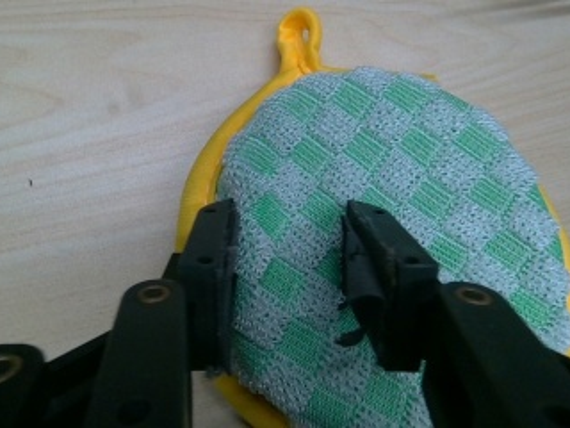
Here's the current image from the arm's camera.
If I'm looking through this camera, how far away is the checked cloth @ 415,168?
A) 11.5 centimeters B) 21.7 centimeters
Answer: A) 11.5 centimeters
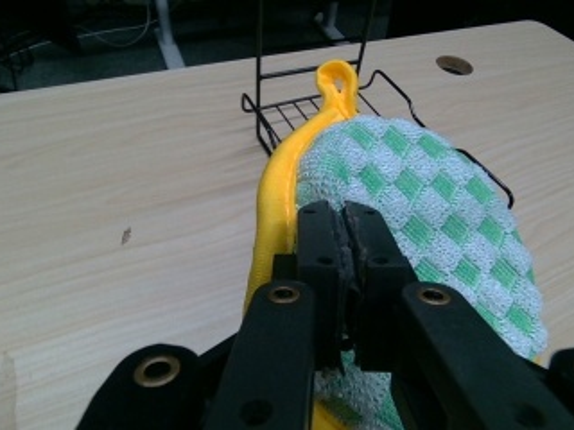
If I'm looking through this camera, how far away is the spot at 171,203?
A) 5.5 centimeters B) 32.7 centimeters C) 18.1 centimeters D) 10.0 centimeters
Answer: B) 32.7 centimeters
